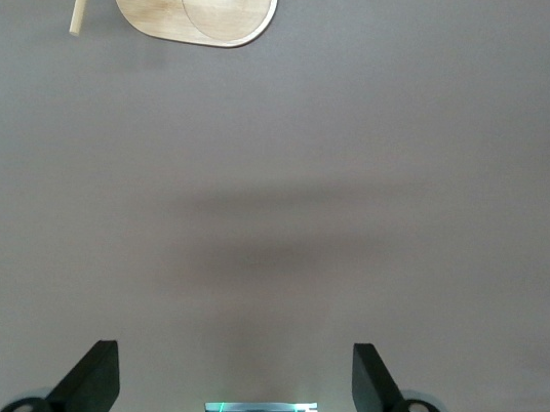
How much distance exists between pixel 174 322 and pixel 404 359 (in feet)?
1.260

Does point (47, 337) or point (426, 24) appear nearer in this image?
point (426, 24)

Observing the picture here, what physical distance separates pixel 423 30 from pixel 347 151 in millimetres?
186

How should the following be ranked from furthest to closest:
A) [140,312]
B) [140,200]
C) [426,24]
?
[140,312] > [140,200] > [426,24]

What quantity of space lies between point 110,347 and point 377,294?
21.44 inches

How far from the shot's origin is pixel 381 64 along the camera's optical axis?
53.9cm

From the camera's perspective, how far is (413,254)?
0.611 metres

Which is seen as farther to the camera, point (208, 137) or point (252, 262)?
point (252, 262)

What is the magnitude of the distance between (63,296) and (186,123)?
0.362 meters

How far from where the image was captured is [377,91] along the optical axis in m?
0.549

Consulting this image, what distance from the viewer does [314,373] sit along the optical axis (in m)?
0.675

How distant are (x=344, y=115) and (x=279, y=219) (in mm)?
179

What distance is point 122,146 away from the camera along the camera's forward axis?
0.580 metres

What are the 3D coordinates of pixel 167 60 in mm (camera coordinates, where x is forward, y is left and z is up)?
(546, 150, 203)

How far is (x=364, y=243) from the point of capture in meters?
0.609

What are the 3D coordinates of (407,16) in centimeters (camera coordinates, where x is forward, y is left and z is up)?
(52.2, -17.5, 24.9)

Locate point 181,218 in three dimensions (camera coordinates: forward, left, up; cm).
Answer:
(60.7, 14.4, -2.0)

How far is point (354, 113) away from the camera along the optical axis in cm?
55.8

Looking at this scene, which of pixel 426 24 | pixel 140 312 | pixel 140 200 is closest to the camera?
pixel 426 24

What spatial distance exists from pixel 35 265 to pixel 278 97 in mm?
477

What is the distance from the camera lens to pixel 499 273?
2.017 ft

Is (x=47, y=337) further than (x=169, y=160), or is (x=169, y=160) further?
(x=47, y=337)

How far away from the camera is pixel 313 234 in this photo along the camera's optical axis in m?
0.608
